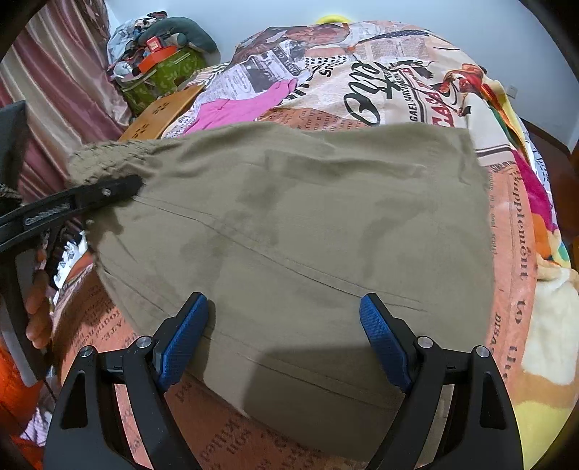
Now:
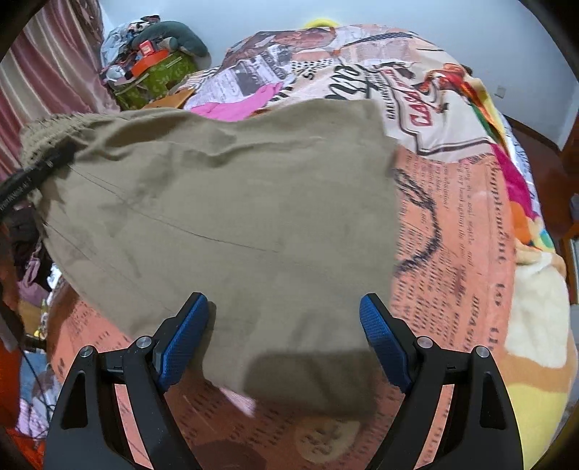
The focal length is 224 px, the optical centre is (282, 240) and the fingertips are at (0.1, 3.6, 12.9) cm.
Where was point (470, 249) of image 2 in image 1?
[494, 263]
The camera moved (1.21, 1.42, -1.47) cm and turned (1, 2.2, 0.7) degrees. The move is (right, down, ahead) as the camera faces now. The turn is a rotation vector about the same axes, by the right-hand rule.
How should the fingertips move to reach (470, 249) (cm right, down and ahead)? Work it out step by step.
Match in image 1: (494, 263)
Lens distortion: too large to triangulate
Estimated depth ≈ 16.6 cm
Right of the camera ≈ 18.9 cm
Down from the camera ≈ 0.9 cm
From the fingertips = (right, down, depth) - fingertips = (18.9, 0.9, 16.6) - (0.1, 3.6, 12.9) = (18.8, -2.7, 3.7) cm
Between the fingers? no
